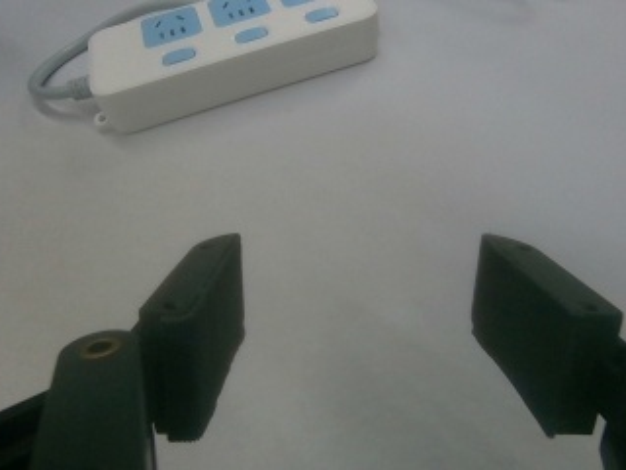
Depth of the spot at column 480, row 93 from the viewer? 233 mm.
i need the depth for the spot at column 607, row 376 Roughly 67 mm from the viewpoint.
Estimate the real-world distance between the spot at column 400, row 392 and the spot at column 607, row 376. Close to 92 mm.
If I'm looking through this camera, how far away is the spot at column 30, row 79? I'd estimate 276 mm.
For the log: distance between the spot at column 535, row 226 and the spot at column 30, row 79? The distance is about 310 mm.
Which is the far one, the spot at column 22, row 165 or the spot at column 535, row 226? The spot at column 22, row 165, by depth.
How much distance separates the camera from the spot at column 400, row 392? I'd estimate 151 mm.
